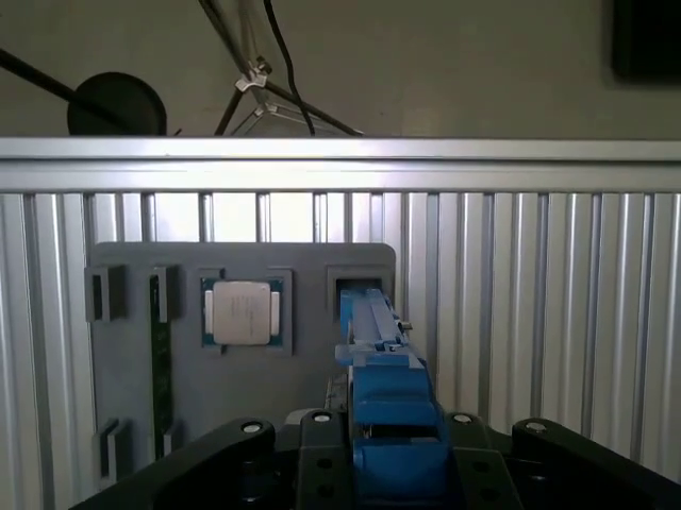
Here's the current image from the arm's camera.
- closer to camera (point [601, 250] vs point [81, 102]): Point [601, 250]
- measured depth of point [231, 429]: 10 centimetres
- viewer distance to point [239, 384]: 29 centimetres
- point [601, 250] → point [611, 56] length: 108 centimetres
